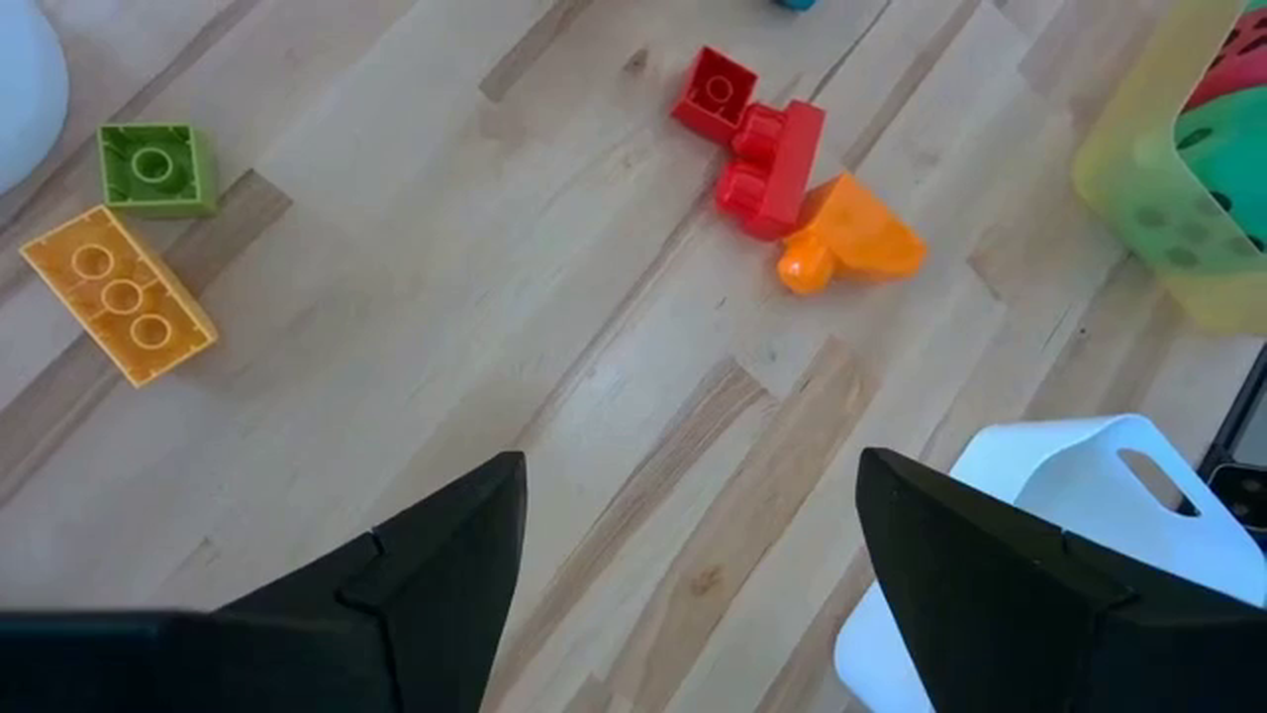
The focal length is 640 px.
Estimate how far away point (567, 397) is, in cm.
31.0
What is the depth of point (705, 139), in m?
0.333
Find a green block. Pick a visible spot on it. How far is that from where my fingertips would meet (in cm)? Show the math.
Where the fingertips would meet: at (698, 474), depth ≈ 11.0 cm
Green block: at (157, 167), depth ≈ 25.3 cm
Ahead = object depth − fingertip depth = 25.3 − 11.0 = 14.3 cm
Right of the fingertips ≈ -20.2 cm
Down from the fingertips ≈ -9.7 cm
Distance = √(ahead² + right² + down²) = √(14.3² + (-20.2)² + (-9.7)²) = 26.6 cm
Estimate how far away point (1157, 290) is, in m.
0.423
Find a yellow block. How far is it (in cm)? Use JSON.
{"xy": [115, 294], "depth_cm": 24.2}
